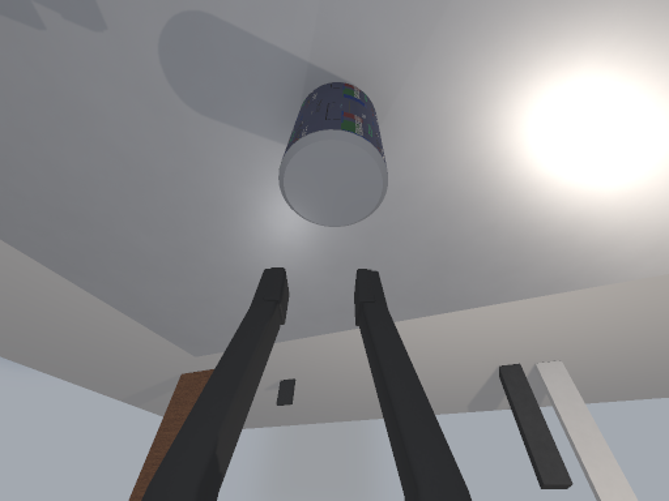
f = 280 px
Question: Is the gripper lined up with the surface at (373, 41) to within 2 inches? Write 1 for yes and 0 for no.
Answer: 0

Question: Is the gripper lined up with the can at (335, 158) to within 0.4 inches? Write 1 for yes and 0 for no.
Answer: 0

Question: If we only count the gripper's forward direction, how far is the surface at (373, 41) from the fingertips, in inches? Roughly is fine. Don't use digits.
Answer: Seven inches

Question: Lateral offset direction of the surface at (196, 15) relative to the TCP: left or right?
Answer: Left

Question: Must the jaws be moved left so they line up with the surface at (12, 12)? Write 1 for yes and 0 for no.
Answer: 1

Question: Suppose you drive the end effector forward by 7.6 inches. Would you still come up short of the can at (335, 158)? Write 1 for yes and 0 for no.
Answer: 0

